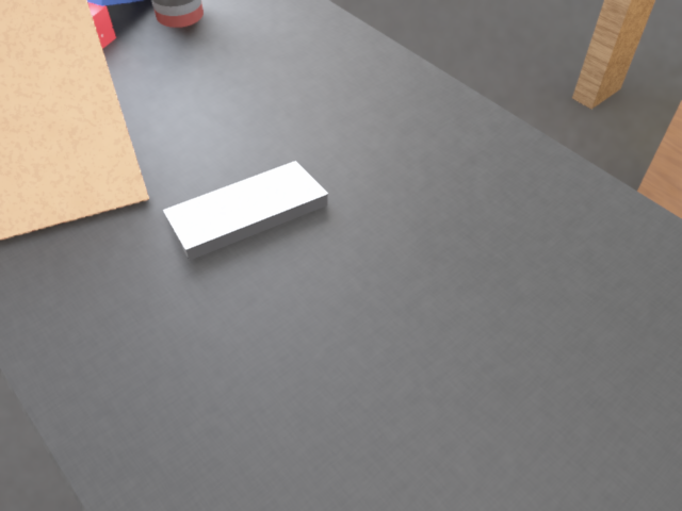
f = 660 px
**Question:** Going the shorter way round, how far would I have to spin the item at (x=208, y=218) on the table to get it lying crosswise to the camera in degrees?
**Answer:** 29°

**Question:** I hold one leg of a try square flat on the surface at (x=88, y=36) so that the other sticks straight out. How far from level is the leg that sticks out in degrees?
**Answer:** 50°

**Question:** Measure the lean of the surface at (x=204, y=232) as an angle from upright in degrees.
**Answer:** 77°

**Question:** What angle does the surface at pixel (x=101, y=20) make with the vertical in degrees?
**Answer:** 0°

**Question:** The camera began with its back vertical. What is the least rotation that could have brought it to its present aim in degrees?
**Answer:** 51°

